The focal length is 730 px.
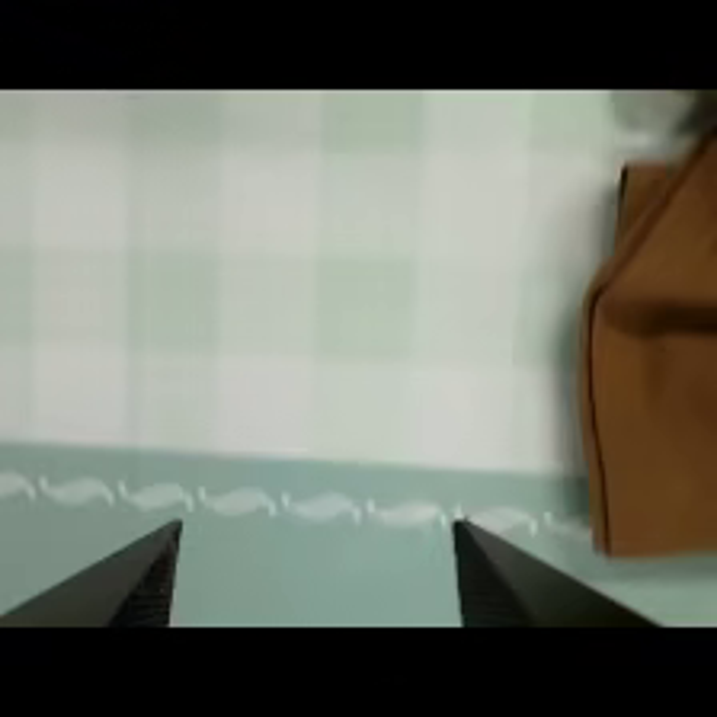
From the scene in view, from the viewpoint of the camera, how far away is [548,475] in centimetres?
30.3

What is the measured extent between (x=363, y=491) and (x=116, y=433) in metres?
0.110

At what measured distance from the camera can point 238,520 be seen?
1.049 feet

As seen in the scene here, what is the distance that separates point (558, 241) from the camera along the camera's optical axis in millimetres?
292

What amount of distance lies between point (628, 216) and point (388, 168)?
0.307 ft

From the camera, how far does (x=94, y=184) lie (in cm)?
30.9

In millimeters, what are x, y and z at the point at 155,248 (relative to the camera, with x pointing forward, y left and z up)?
(310, 66, 64)

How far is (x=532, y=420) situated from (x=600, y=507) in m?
0.043

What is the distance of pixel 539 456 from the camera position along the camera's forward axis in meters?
0.303

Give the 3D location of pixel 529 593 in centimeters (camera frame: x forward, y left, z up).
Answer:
(14.9, -4.4, -4.0)

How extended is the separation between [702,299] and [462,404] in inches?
3.76

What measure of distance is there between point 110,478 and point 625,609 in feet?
0.773

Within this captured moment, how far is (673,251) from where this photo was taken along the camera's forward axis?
26.8 cm

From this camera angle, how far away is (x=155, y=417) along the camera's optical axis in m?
0.319

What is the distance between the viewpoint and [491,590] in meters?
0.168

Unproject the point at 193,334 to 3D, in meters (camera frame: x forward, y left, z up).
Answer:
(0.313, 0.050, 0.027)

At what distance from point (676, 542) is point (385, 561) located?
0.371 feet

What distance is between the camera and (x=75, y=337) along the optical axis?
0.318 meters
